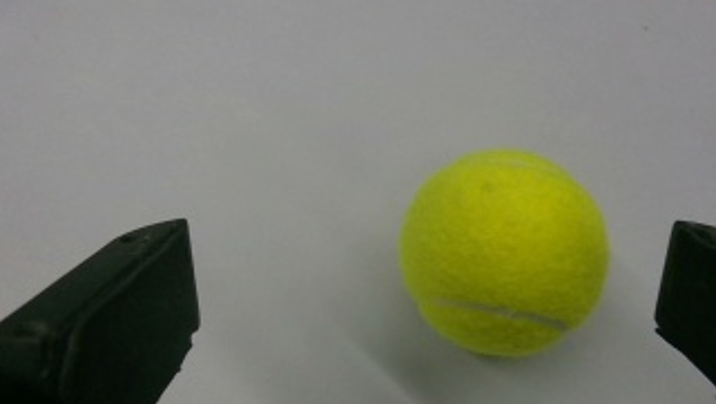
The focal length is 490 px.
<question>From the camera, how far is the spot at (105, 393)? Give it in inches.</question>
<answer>2.5 inches</answer>
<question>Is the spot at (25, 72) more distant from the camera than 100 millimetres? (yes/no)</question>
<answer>Yes</answer>
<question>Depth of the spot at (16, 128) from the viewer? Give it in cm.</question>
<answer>22.8 centimetres</answer>
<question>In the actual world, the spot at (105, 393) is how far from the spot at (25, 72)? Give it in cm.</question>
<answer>23.9 centimetres</answer>
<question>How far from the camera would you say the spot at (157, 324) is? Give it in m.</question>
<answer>0.077 metres</answer>
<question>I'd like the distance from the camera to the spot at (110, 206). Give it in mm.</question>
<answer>208 millimetres</answer>
